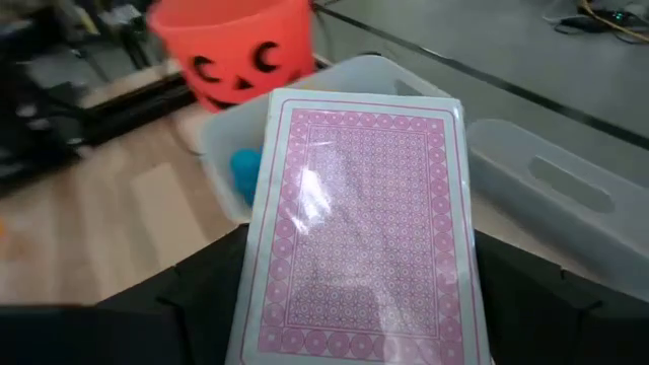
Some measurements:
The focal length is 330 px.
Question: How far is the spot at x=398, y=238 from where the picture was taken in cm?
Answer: 9

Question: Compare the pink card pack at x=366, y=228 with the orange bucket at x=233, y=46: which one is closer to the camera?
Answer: pink card pack

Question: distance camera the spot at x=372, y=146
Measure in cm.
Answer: 10

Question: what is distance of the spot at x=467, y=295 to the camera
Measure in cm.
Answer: 9

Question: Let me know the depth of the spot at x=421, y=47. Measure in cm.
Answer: 226

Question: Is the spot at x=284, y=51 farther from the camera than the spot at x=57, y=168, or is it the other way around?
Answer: spot at x=57, y=168

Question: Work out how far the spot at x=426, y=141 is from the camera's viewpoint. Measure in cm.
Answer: 11

